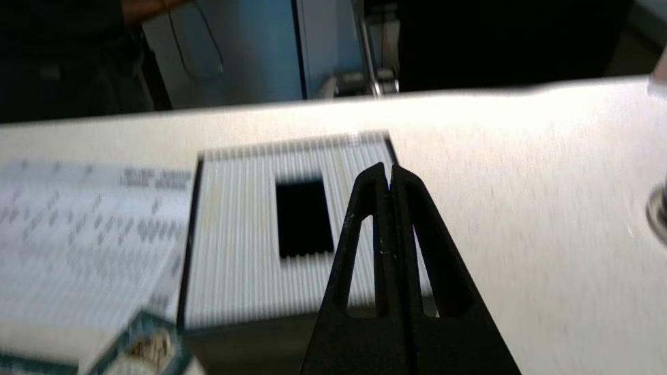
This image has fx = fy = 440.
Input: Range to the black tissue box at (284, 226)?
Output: 0.257 m
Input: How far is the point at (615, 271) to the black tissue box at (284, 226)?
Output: 0.321 m
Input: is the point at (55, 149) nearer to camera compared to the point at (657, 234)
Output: nope
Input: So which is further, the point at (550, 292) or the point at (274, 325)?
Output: the point at (550, 292)
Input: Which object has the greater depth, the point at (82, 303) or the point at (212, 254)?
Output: the point at (82, 303)
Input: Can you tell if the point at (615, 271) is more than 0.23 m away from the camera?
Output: yep
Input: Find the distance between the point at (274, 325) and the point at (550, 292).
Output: 0.277 m
